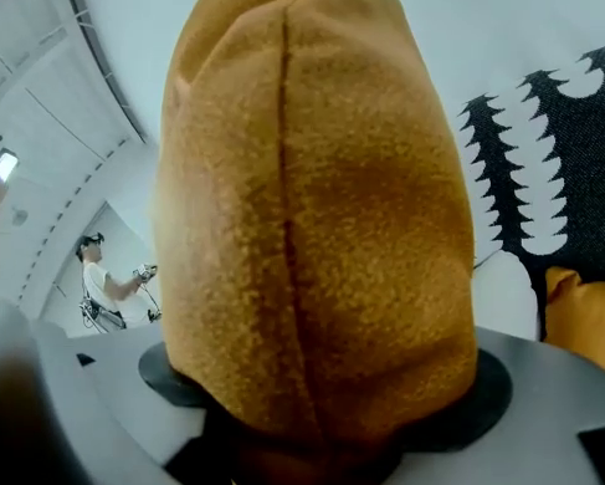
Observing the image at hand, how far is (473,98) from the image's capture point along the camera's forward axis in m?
0.119

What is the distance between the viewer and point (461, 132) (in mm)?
142

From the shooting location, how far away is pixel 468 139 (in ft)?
0.459

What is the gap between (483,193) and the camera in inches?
5.83
